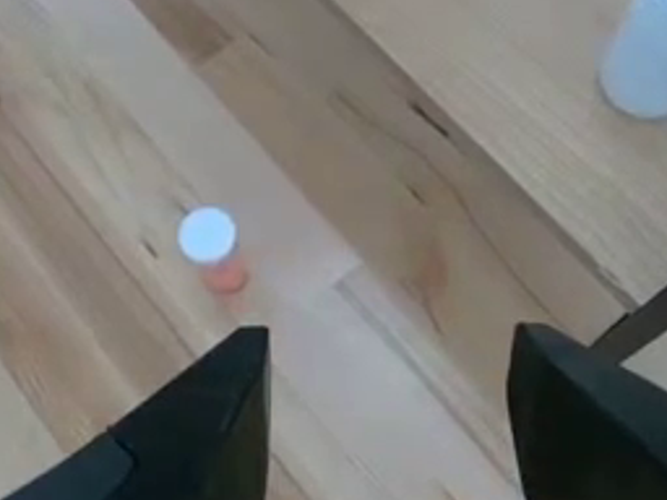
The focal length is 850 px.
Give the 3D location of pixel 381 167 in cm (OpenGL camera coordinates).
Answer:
(2.6, 4.4, -45.7)

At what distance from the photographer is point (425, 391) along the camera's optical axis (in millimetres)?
419

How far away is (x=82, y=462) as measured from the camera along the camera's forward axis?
0.228 ft

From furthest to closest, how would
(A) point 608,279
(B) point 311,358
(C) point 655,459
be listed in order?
1. (B) point 311,358
2. (A) point 608,279
3. (C) point 655,459

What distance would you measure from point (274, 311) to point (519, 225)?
0.135 meters

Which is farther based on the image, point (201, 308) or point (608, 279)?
point (201, 308)

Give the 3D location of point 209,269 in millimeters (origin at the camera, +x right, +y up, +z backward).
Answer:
(-58, -9, -397)

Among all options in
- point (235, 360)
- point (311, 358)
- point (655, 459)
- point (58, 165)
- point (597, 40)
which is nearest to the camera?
point (655, 459)

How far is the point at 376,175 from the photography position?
17.94 inches

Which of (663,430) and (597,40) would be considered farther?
(597,40)

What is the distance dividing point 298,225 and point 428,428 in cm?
12.3

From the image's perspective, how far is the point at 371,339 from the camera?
0.428 m

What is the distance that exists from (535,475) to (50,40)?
0.459m

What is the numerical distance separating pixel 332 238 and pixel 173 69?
0.138 meters

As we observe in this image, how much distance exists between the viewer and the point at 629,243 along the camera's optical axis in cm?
28.5

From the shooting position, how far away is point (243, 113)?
1.542 feet

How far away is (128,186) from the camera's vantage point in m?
0.457

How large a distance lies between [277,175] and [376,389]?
0.125 meters

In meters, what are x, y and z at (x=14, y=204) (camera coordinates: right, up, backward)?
(-0.174, 0.025, -0.456)

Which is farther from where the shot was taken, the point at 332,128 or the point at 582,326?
the point at 332,128

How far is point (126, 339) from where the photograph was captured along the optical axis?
43.0 centimetres

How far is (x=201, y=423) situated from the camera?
0.078 metres

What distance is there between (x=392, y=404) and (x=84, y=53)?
26.6 centimetres
